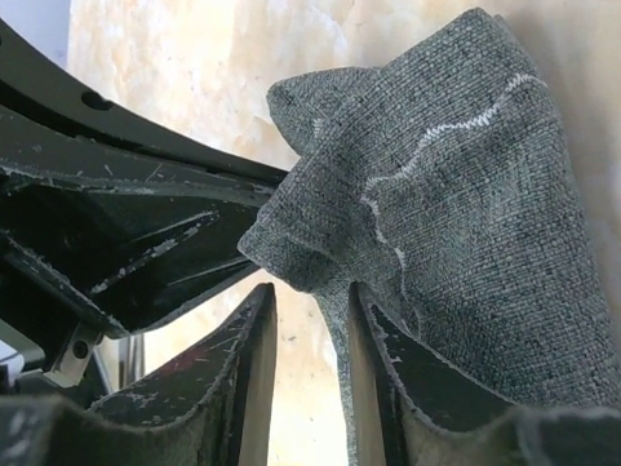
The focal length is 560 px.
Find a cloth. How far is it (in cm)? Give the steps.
Pixel: (424, 207)
Edges: (292, 285), (578, 197)
Span in pixels = sqrt((578 - 292)^2 + (285 - 197)^2) = 299 px
Real span ≈ 7.3 cm
Distance from the camera = focal length * real span / span in pixels = 560 * 7.3 / 299 = 13.7 cm
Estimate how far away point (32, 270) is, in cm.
16.1
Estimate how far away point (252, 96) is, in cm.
26.2
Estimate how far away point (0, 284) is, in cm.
16.5
